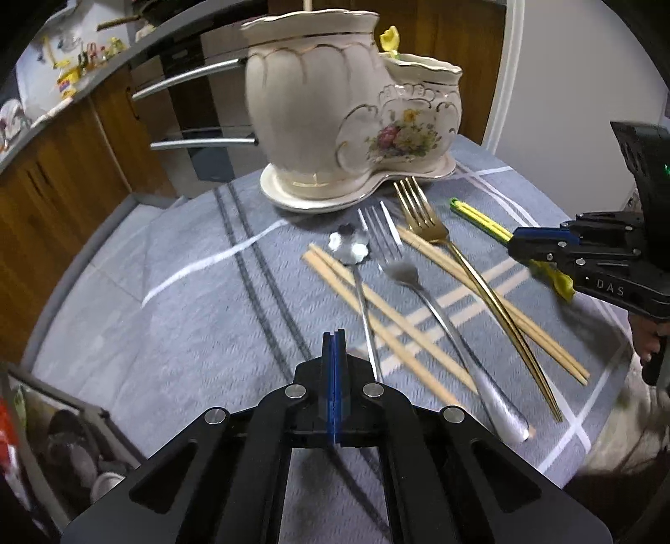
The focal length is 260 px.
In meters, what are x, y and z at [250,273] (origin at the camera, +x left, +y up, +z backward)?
(0.058, 0.002, -0.169)

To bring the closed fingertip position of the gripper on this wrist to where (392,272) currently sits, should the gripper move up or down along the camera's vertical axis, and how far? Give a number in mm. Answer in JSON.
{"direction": "up", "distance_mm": 37}

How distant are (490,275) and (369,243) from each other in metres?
0.095

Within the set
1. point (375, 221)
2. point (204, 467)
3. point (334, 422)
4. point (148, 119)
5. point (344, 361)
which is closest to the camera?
point (204, 467)

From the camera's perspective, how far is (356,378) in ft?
0.298

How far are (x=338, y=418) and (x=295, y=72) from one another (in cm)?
15.6

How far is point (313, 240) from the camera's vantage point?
0.613ft

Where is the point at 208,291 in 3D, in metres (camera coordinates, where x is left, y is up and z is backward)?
(0.087, -0.010, -0.161)

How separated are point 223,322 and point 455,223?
19.2 centimetres

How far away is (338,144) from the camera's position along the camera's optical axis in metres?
0.141

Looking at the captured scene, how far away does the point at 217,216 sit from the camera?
204mm

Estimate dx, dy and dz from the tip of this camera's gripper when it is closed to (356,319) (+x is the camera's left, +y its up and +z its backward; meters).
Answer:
(-0.013, 0.009, -0.019)

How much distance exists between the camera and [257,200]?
0.213m

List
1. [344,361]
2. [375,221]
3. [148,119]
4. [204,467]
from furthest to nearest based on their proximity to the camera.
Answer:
[148,119]
[375,221]
[344,361]
[204,467]

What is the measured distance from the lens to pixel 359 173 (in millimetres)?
178

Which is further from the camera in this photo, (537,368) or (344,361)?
(537,368)

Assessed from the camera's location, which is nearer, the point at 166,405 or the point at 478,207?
the point at 166,405

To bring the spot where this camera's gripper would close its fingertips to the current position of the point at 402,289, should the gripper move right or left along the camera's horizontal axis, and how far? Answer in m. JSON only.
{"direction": "right", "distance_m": 0.043}

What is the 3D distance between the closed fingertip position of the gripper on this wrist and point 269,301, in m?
0.052

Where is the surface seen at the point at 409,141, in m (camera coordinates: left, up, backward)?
(-0.056, 0.102, -0.169)

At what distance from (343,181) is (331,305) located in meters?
0.089

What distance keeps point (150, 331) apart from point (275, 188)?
0.143 metres

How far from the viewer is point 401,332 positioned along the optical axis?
0.143 meters

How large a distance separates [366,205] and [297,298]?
10.1 cm

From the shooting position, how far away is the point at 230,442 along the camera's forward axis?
6.1 centimetres

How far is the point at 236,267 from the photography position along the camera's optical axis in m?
0.172

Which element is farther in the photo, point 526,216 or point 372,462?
point 526,216
